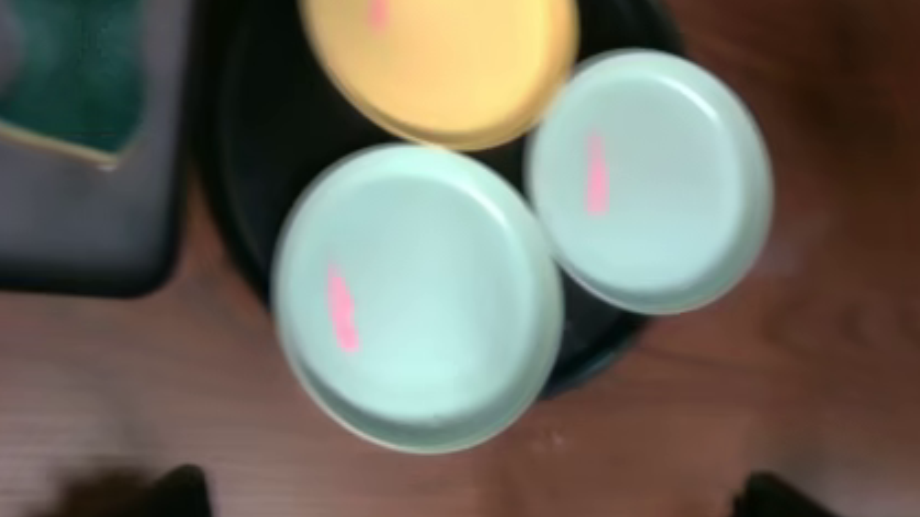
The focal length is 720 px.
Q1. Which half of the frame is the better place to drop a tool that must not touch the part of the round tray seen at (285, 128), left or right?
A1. right

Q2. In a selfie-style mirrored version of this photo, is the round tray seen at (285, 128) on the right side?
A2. yes

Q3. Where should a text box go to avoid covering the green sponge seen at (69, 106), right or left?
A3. right

